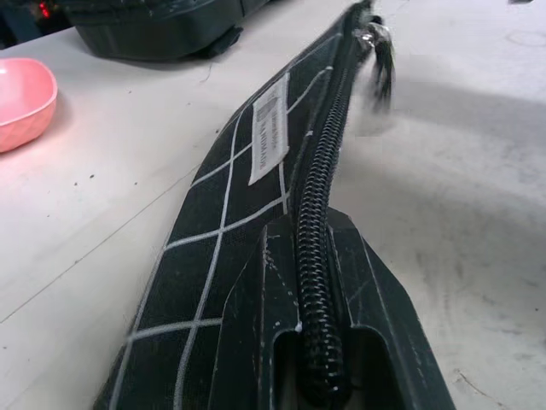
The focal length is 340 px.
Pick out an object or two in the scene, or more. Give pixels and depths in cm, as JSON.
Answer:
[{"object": "small white label", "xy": [269, 129], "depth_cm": 14.1}, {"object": "zipper teeth", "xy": [327, 163], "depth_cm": 8.4}]

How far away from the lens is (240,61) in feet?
1.173

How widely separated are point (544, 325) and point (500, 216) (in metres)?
0.061

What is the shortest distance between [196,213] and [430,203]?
0.418 ft

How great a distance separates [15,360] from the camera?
0.140 m

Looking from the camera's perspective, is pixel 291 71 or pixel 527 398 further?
pixel 291 71

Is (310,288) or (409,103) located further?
(409,103)

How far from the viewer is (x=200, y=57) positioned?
0.376 metres

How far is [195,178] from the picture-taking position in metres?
0.193

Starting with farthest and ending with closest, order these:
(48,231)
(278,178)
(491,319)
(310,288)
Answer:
(48,231), (491,319), (278,178), (310,288)

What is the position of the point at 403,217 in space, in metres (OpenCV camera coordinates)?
(0.071, 0.007, 0.182)

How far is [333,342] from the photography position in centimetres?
5.9

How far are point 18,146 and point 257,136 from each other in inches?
8.75

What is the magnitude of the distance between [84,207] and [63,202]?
0.017m

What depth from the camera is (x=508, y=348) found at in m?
0.129

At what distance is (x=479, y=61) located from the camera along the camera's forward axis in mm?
306

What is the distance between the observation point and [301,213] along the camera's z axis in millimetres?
74

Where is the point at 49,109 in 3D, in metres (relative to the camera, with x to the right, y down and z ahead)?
(-0.172, -0.073, 0.258)
